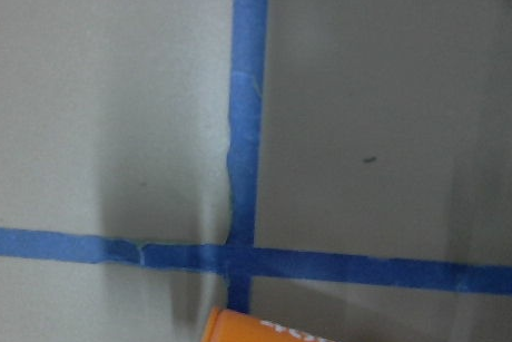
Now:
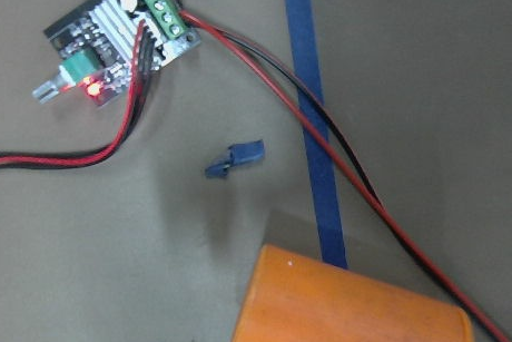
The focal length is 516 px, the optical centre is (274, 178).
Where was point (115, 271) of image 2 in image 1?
out of view
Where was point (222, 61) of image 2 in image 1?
out of view
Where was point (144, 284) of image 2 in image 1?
out of view
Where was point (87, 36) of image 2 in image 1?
out of view
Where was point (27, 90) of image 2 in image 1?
out of view
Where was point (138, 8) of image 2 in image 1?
out of view
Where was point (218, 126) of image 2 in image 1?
out of view
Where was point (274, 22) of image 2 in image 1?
out of view
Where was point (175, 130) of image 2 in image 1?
out of view
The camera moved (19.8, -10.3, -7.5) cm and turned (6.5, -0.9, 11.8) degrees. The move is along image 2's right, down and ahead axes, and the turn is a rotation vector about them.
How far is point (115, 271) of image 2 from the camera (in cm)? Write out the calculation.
In image 1: out of view, so can't triangulate
Depth by eye ≈ 21.9 cm
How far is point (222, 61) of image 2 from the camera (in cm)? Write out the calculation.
In image 1: out of view, so can't triangulate
Depth by eye ≈ 20.7 cm
